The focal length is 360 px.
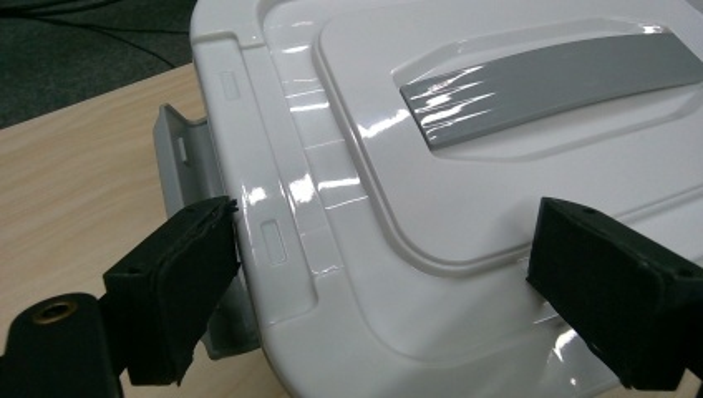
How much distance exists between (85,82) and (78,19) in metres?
0.290

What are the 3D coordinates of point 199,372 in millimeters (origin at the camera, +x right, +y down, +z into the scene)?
(-80, 93, 190)

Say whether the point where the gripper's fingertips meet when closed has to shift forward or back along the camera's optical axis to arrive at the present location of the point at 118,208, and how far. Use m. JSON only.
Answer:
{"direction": "forward", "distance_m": 0.116}

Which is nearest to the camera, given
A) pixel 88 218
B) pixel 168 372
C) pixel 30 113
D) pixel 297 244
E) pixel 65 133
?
pixel 168 372

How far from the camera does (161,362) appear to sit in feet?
0.216

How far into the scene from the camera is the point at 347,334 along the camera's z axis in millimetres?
87

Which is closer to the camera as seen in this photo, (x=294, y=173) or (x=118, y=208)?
(x=294, y=173)

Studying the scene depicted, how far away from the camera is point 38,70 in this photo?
105.1 cm

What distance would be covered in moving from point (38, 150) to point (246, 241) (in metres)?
0.242

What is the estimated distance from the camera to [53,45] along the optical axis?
3.615ft

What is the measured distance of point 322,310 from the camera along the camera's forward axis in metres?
0.089

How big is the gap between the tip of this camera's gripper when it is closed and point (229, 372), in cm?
13.9

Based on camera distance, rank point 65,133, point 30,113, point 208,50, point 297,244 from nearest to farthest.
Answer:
point 297,244
point 208,50
point 65,133
point 30,113

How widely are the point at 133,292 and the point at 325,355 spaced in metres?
0.044

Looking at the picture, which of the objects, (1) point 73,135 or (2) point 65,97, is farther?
(2) point 65,97

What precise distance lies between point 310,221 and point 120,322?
50 millimetres

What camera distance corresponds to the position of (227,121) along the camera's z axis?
0.367ft

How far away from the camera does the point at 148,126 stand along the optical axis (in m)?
0.259

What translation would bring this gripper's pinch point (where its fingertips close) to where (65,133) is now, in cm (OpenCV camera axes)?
(-21.1, -5.2, 13.8)

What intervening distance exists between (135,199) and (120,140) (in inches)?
2.05

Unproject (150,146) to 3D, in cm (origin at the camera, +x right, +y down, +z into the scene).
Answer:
(-14.0, -3.6, 25.1)

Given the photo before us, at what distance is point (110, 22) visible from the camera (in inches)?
46.29

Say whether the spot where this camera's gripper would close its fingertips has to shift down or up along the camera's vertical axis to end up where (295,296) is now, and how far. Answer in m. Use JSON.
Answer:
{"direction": "down", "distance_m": 0.018}

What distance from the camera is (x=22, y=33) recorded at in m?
1.111

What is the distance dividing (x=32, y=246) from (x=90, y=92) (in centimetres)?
105.5

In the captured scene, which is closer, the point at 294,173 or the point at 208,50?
the point at 294,173

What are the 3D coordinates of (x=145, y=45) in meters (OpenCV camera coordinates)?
(-0.657, -0.490, 1.143)
